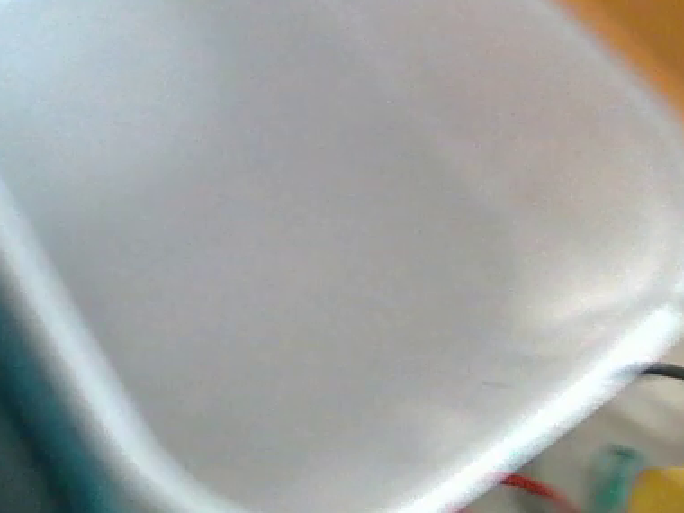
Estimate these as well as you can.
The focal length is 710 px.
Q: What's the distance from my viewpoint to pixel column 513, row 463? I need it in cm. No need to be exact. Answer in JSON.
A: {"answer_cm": 21}
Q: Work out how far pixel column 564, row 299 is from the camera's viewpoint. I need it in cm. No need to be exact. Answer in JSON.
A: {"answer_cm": 24}
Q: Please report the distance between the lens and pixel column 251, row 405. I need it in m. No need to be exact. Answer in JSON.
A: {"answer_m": 0.21}
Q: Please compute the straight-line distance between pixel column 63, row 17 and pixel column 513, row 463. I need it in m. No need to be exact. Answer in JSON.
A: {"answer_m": 0.22}
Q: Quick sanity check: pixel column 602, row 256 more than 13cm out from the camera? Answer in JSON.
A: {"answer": true}
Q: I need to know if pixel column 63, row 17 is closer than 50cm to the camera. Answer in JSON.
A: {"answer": true}
